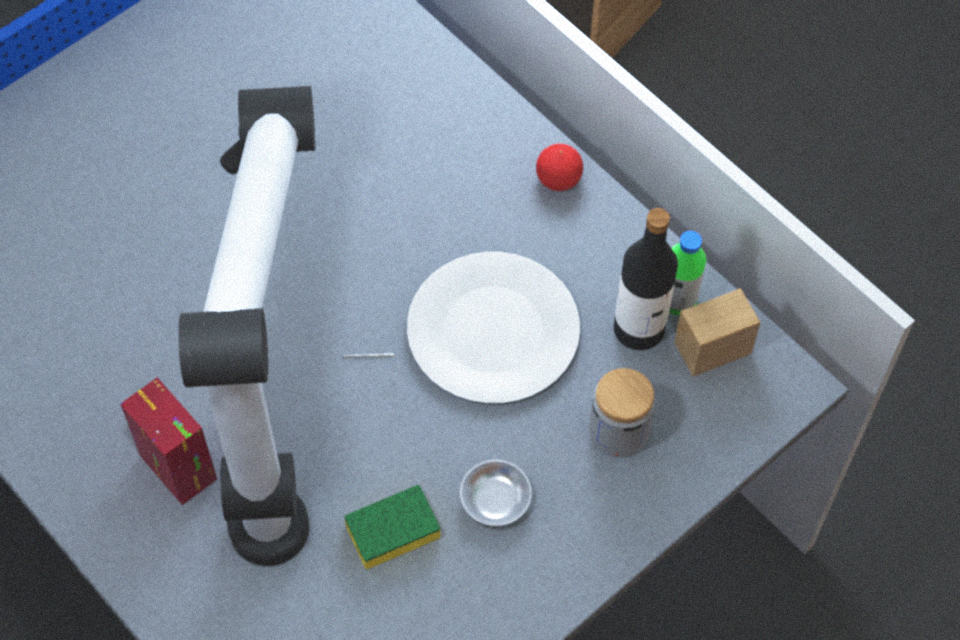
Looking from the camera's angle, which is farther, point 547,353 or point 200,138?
point 200,138

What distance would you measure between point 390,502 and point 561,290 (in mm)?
426

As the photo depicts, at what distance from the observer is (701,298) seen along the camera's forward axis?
262.8 centimetres

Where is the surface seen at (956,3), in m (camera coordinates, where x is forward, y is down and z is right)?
(3.856, -0.690, 1.039)

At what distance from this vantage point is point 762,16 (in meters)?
3.835

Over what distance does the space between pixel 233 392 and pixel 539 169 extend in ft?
2.708

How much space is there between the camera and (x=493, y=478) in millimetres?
2478

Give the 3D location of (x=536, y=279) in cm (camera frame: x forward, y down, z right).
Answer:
(262.8, -6.0, 8.4)

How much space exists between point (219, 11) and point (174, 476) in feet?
2.879

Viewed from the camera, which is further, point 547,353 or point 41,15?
point 41,15

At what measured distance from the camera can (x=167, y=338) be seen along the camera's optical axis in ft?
8.495

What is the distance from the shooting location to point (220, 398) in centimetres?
203.0

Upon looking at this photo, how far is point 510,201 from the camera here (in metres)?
2.710

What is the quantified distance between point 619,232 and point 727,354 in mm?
271

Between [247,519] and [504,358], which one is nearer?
[247,519]

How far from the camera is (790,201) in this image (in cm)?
360.1

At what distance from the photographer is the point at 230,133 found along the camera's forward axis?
2.769m
